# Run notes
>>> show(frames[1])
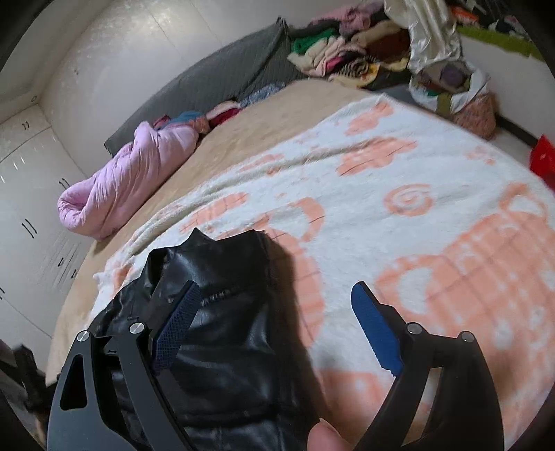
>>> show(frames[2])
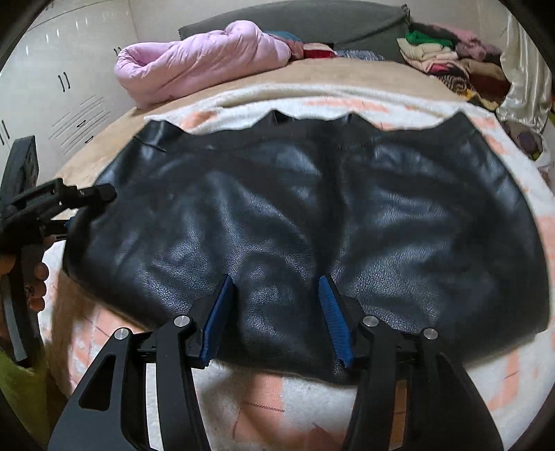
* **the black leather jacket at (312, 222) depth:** 13 cm.
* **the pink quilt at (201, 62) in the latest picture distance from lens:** 67 cm.
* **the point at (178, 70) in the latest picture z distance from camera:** 67 cm.
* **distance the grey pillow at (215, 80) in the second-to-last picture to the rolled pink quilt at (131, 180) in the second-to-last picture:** 123 cm.
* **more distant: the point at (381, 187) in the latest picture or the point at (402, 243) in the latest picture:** The point at (381, 187) in the latest picture.
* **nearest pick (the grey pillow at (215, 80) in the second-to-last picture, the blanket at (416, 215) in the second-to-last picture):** The blanket.
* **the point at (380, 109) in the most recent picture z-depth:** 34 cm.
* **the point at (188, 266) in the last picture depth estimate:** 12 cm.
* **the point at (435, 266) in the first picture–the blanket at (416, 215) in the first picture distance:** 7 cm.
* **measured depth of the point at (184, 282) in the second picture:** 12 cm.
